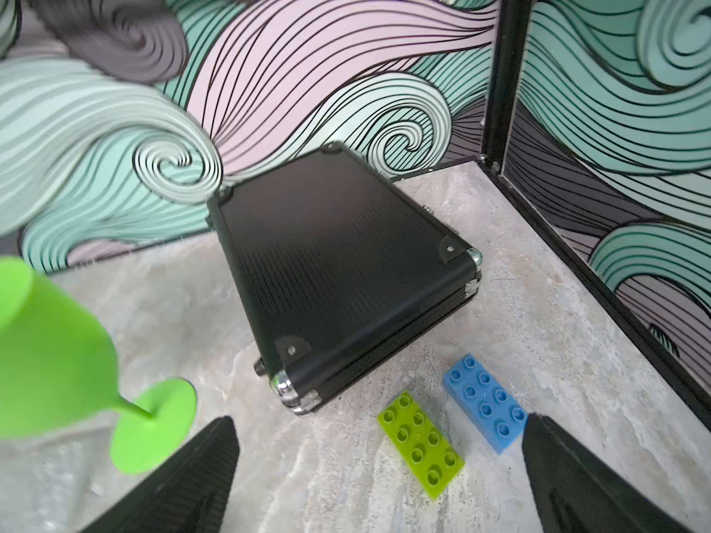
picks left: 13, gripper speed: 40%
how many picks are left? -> 13 picks
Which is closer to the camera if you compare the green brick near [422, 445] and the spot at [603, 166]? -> green brick near [422, 445]
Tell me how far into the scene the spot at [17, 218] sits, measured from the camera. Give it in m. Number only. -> 0.442
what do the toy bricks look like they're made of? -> They look like they're made of plastic.
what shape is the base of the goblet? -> A flat round disc
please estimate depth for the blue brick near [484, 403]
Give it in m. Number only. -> 0.231
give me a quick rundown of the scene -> A black case with metal corners sits on a pale marbled surface, with a green and a blue toy brick in front of it. A bright green goblet is on the left, and the panels behind have a swirling wave pattern. Two dark gripper fingers show at the bottom edge.
